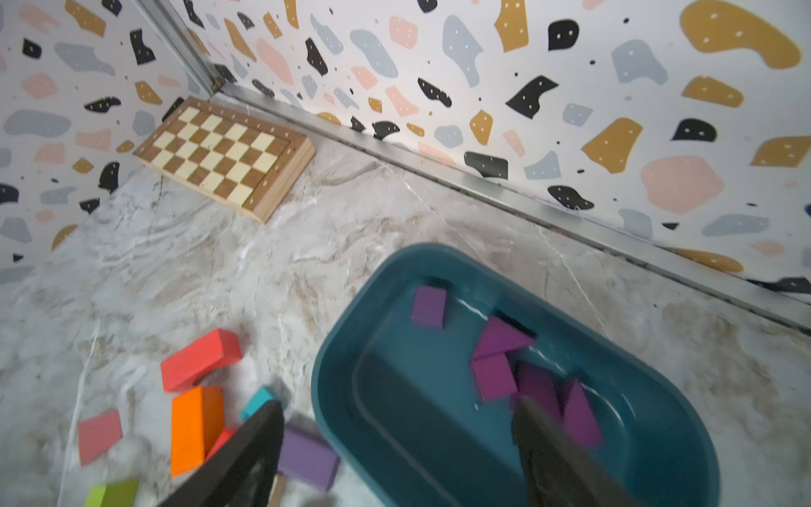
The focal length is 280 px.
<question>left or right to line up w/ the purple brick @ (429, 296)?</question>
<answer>right</answer>
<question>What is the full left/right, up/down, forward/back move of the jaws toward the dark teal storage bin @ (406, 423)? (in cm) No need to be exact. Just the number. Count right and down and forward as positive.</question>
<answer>(0, 15, 10)</answer>
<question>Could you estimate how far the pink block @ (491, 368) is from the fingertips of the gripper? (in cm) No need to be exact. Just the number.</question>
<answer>16</answer>
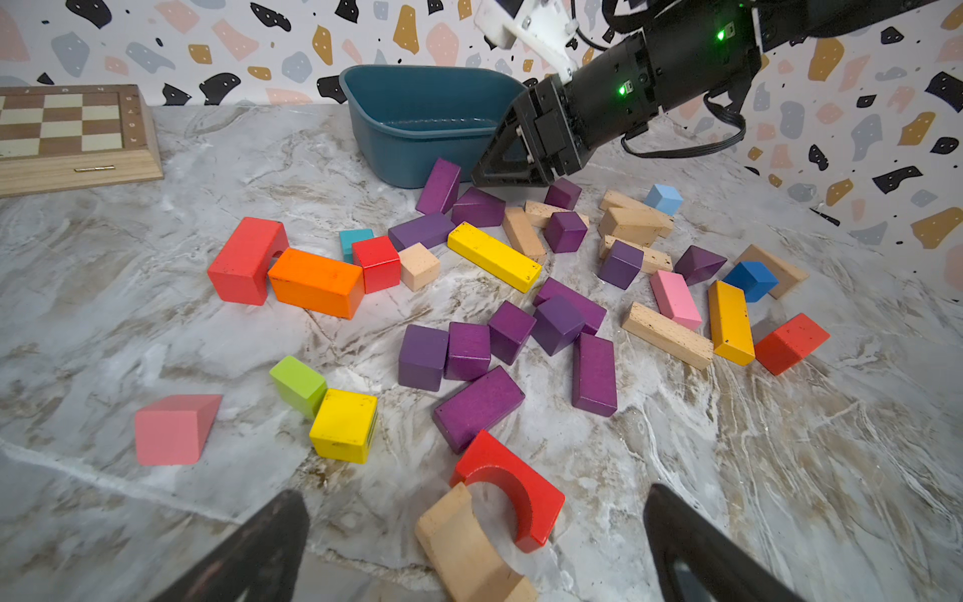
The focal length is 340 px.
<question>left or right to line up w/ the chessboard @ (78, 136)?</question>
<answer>left</answer>
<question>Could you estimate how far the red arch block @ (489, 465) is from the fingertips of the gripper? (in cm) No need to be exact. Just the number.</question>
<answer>9</answer>
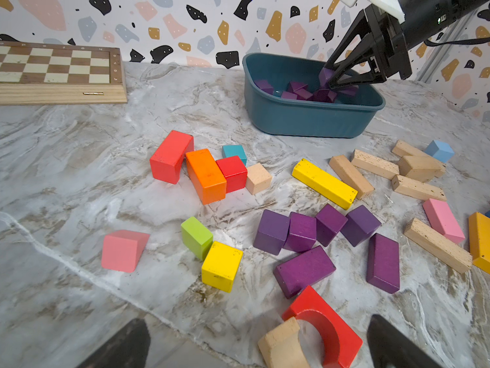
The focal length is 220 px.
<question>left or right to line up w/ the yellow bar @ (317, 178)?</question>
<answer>right</answer>
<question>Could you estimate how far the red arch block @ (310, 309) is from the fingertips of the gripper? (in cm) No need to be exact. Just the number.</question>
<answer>10</answer>
